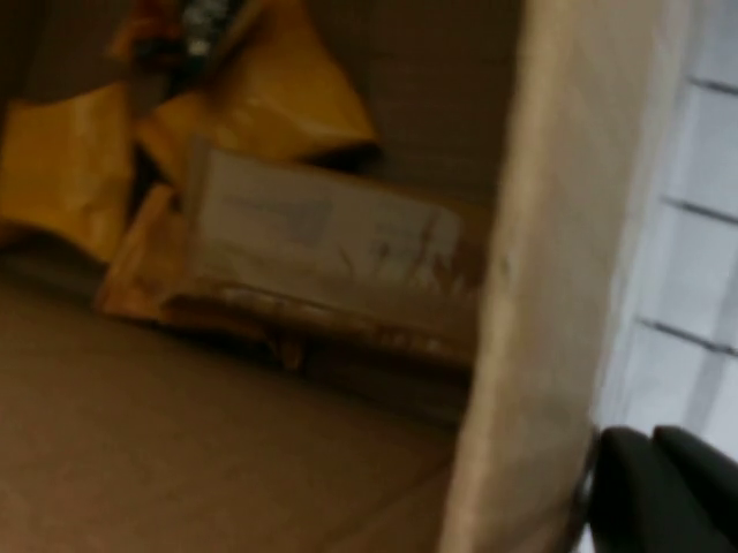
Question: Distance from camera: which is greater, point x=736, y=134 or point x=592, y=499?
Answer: point x=736, y=134

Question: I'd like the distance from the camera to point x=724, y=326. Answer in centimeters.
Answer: 23.7

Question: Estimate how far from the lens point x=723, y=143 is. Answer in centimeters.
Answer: 24.1

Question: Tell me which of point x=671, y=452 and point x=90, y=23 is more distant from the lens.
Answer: point x=90, y=23

